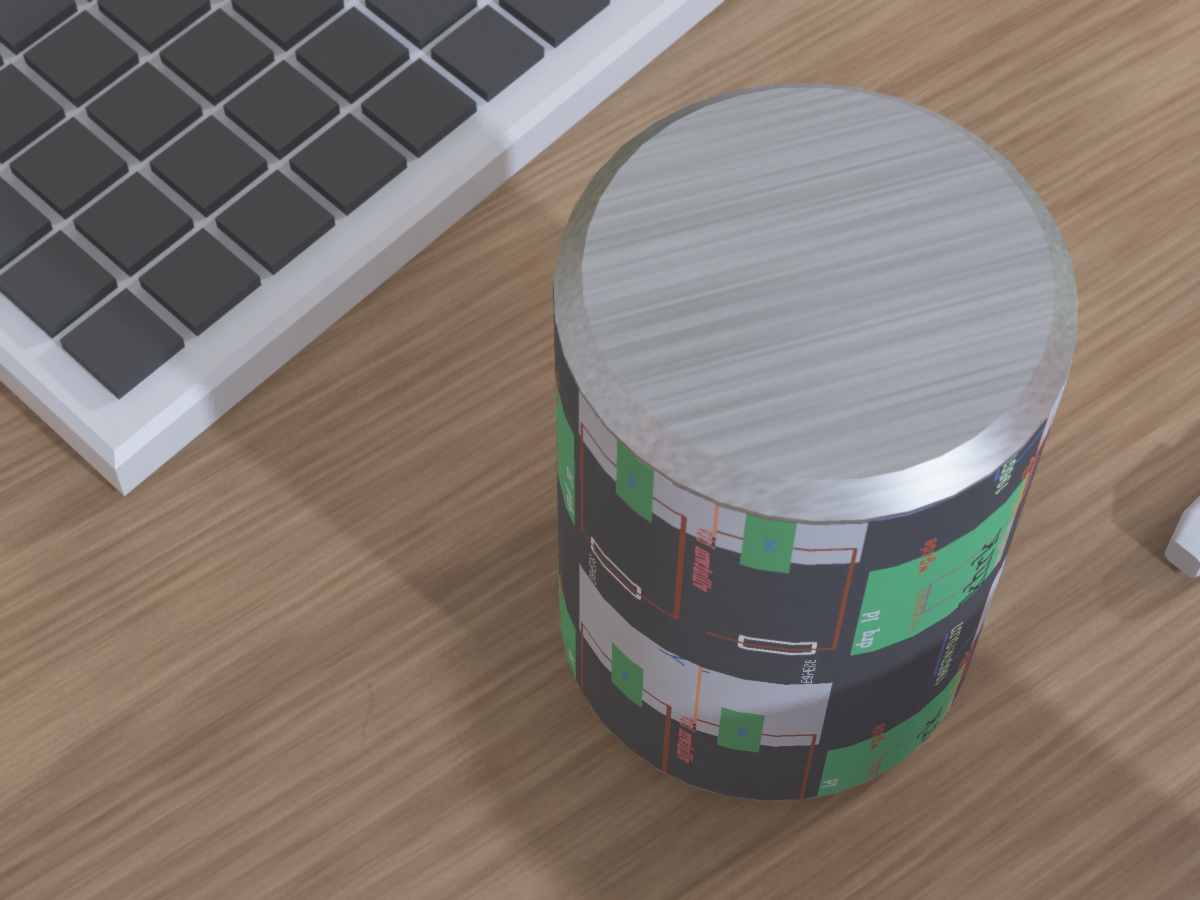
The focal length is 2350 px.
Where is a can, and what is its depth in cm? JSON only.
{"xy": [796, 428], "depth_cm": 31.5}
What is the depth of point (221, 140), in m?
0.45
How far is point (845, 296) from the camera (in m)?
0.33
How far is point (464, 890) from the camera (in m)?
0.40
